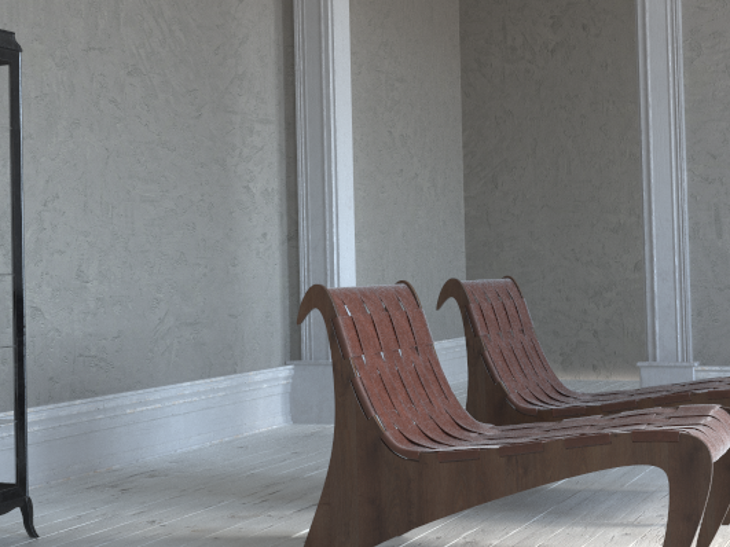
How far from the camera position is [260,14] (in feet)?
19.6

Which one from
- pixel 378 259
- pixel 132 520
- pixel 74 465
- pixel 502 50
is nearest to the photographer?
pixel 132 520

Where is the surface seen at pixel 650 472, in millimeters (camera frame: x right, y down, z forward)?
(1020, 709, 4301)

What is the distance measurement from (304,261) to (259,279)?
0.29m

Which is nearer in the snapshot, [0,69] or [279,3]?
[0,69]

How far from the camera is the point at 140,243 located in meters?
5.11

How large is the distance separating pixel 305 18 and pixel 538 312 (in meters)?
2.87

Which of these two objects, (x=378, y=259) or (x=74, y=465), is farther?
(x=378, y=259)

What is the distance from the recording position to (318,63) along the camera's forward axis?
6059 mm

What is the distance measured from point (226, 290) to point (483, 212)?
296cm

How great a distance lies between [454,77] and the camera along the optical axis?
8.18 m

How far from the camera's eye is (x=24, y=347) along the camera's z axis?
3.61m

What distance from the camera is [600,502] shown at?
3795 mm

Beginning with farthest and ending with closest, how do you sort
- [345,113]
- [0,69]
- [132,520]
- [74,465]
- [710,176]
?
[345,113]
[710,176]
[74,465]
[132,520]
[0,69]

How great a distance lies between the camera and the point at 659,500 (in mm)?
3766

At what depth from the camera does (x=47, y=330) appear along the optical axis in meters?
4.61

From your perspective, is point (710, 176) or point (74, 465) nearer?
point (74, 465)

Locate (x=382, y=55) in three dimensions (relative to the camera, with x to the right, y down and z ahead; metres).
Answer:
(0.11, -1.29, 7.20)

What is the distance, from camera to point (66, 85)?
4.72 metres

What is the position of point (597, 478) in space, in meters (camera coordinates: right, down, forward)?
(0.81, 0.72, 4.23)

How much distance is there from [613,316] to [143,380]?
12.1 ft

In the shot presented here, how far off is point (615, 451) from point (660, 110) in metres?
2.96

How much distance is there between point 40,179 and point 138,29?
0.89m
